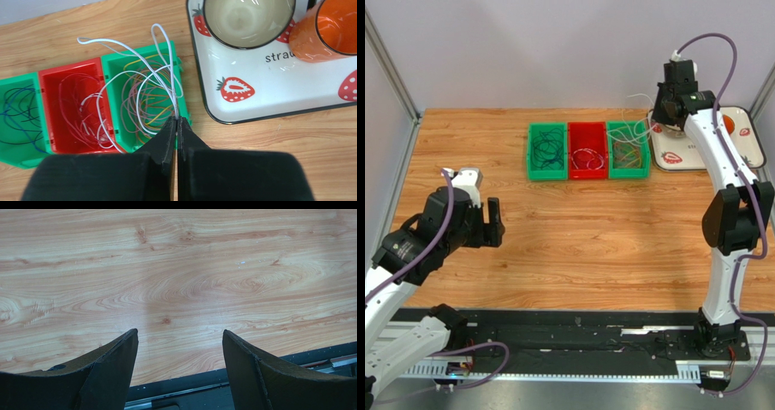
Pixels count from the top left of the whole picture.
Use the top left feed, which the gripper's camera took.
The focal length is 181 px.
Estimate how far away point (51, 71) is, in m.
0.302
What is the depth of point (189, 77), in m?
0.348
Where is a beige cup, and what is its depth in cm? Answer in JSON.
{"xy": [247, 21], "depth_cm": 31.5}
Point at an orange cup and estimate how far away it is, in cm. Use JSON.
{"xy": [331, 29], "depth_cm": 29.5}
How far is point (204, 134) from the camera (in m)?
0.347
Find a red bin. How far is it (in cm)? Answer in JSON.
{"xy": [47, 105], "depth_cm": 30.5}
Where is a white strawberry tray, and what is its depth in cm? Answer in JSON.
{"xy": [268, 83], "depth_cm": 32.3}
